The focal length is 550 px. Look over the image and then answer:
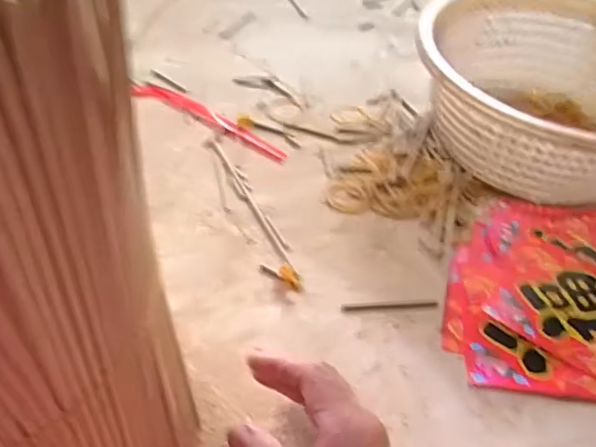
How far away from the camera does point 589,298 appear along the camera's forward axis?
0.455m

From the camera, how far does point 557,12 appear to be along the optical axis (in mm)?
616

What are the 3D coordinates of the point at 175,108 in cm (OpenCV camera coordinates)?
(-13.1, -12.2, 60.2)

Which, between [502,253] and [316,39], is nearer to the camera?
[502,253]

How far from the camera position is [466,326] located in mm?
430

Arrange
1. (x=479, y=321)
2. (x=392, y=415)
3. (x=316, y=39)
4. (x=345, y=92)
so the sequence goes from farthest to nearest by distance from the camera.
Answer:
(x=316, y=39) → (x=345, y=92) → (x=479, y=321) → (x=392, y=415)

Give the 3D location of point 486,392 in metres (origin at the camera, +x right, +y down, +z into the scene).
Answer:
(0.136, 0.122, 0.393)

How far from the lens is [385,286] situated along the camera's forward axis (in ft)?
1.489

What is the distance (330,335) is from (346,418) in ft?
0.426

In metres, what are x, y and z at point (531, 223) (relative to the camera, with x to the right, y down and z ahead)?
(0.219, 0.000, 0.520)

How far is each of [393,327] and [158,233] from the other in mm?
213

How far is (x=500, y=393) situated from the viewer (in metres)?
0.392

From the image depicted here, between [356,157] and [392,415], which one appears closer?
[392,415]

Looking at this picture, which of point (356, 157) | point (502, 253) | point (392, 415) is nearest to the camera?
point (392, 415)

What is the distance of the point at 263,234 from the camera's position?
490mm

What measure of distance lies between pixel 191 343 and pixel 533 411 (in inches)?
9.88

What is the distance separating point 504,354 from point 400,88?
1.165 ft

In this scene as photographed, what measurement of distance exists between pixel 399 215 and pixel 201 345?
216 millimetres

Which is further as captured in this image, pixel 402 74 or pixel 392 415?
pixel 402 74

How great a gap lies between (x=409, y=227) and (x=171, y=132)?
25.8 centimetres

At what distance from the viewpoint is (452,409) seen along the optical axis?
1.264ft

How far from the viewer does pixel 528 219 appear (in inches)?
20.58

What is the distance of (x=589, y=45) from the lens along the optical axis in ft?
2.012
